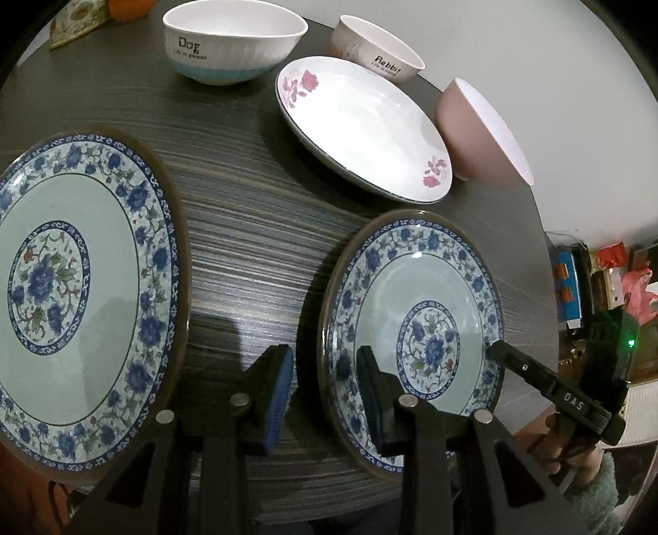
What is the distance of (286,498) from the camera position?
0.337ft

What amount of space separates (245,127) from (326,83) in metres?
0.10

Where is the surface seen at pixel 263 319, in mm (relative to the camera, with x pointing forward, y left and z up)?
(125, 32, -19)

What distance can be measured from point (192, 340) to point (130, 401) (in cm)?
4.4

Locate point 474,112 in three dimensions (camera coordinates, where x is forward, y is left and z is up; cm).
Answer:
(15.9, -13.3, 15.2)

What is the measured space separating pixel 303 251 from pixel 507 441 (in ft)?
0.43

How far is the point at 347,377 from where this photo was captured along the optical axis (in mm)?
123

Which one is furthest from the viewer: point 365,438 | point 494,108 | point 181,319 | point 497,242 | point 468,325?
point 494,108

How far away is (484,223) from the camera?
0.850ft

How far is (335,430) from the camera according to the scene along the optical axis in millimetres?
106

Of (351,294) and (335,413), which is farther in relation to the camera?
(351,294)

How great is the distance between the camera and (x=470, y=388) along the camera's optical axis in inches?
6.89

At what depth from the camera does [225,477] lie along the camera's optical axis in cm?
4.6

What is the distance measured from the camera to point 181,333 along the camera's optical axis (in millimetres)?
89

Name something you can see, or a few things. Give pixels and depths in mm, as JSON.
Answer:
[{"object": "pink bowl", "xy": [481, 131], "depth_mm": 166}]

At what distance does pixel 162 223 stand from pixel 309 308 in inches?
3.43

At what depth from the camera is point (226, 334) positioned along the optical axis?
0.12 m
